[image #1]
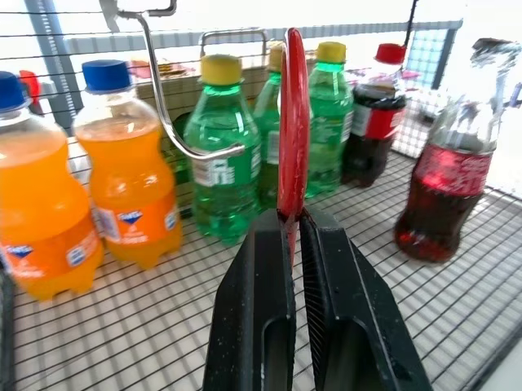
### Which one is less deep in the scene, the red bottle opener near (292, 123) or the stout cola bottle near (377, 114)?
red bottle opener

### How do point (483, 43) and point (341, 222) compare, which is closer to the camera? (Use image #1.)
point (483, 43)

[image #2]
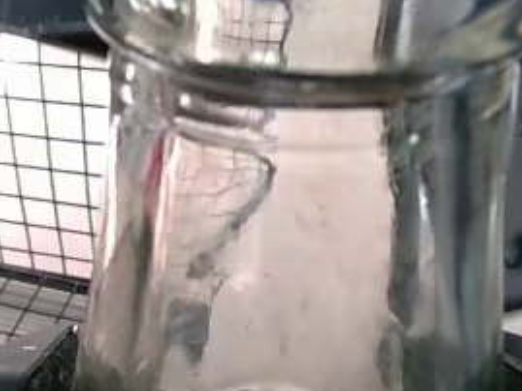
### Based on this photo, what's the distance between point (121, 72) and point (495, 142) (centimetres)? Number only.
3

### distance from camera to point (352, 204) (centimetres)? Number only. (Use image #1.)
39

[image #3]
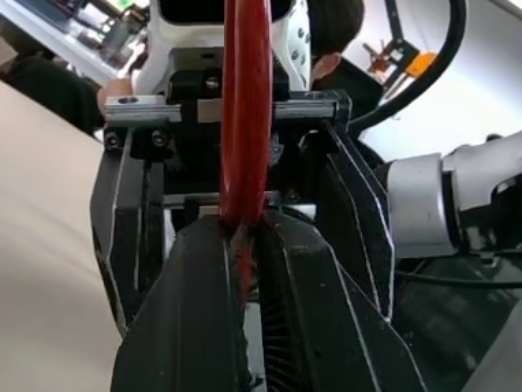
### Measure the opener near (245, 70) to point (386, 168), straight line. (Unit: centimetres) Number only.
32

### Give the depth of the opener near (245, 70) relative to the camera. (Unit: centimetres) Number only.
8

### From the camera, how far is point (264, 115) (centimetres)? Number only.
8

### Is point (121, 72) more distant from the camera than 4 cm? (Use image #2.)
Yes.

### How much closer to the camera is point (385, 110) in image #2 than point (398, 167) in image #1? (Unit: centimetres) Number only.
41

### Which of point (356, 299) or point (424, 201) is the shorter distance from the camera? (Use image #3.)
point (356, 299)

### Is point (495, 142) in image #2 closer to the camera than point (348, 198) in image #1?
Yes.

